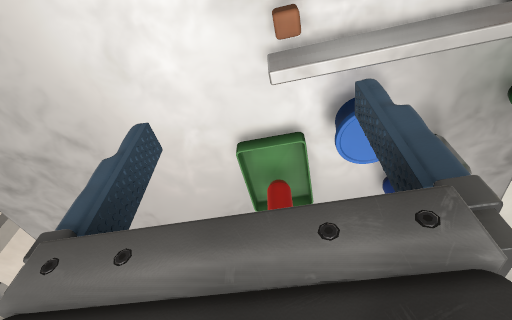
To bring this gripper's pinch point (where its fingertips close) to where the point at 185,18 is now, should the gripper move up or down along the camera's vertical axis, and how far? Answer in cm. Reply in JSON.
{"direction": "up", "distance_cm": 14.7}

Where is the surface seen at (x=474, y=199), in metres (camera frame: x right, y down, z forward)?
(0.057, 0.010, 0.073)

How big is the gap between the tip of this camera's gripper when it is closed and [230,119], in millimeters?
279

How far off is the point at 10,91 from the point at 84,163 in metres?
0.14

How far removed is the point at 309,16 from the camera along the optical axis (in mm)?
334

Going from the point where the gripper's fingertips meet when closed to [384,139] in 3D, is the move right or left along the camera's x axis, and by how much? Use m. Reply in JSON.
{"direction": "right", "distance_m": 0.053}

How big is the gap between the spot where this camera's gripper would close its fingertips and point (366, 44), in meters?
0.23

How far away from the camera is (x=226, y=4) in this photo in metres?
0.33

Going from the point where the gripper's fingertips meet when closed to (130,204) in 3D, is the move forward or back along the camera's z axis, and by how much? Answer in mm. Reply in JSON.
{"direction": "back", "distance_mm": 27}

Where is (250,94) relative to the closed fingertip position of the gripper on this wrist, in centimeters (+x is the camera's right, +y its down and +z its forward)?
(-0.5, -7.1, 24.7)

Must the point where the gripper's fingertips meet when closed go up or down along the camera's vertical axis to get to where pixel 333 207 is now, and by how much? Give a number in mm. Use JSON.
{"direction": "down", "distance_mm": 34}

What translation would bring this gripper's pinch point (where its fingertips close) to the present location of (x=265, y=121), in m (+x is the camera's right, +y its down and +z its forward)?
(0.018, -0.036, 0.276)

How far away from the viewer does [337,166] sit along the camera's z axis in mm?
488

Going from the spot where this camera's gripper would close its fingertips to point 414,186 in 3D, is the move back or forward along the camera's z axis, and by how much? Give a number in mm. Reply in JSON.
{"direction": "back", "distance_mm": 65}

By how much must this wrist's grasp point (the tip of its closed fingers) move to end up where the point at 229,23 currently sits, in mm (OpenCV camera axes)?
(-29, -143, 186)

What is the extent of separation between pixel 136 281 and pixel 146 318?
0.01 m

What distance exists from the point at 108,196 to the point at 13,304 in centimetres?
5.1

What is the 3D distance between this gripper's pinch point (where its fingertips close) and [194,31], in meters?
0.25

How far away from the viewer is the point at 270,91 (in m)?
0.40

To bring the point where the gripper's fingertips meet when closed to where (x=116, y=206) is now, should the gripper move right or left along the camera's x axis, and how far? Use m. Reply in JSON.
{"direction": "left", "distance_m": 0.055}
